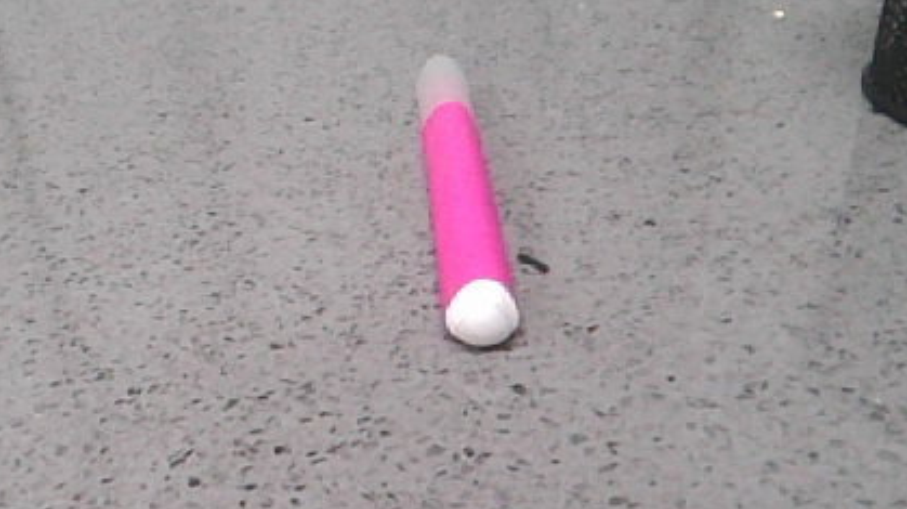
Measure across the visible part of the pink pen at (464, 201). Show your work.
Actual span ≈ 1.6 cm
Edge pixels: (430, 208), (494, 196)
Span in the image = √((494 - 430)² + (208 - 196)²) = 65 px
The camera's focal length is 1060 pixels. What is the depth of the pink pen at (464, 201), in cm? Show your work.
Distance = focal length · actual span / span in the image = 1060 · 1.6 / 65 = 26.1 cm
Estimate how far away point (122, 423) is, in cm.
22.1
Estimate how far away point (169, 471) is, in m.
0.207
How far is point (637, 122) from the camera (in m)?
0.309
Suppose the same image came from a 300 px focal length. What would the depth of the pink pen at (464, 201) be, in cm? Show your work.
Distance = focal length · actual span / span in the image = 300 · 1.6 / 65 = 7.4 cm
